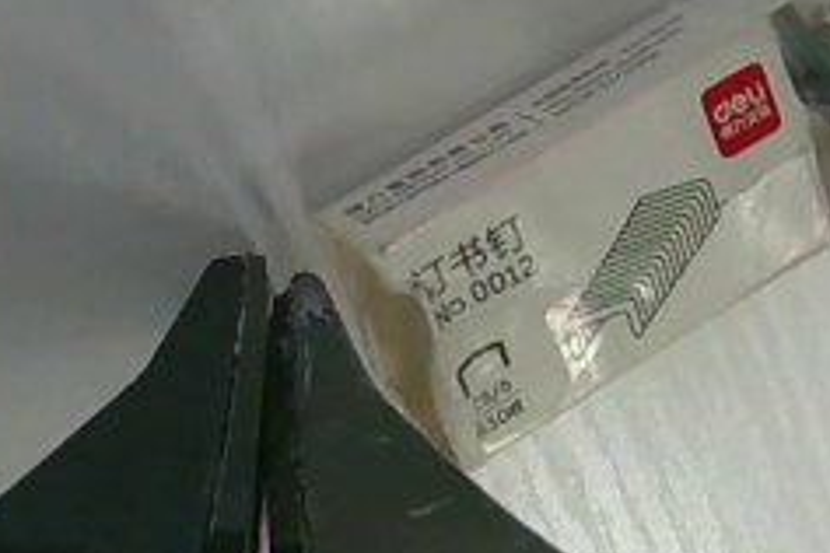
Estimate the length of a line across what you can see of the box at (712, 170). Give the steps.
True span ≈ 3.1 cm
Opposite edges: (631, 34), (775, 274)
Span in pixels = sqrt((775 - 631)^2 + (274 - 34)^2) = 280 px
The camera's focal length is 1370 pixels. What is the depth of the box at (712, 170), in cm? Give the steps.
Distance from the camera = focal length * true span / span in pixels = 1370 * 3.1 / 280 = 15.2 cm
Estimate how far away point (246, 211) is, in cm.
14.9
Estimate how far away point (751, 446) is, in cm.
18.5
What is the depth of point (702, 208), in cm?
14.7
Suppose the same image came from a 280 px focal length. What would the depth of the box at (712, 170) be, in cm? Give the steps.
Distance from the camera = focal length * true span / span in pixels = 280 * 3.1 / 280 = 3.1 cm
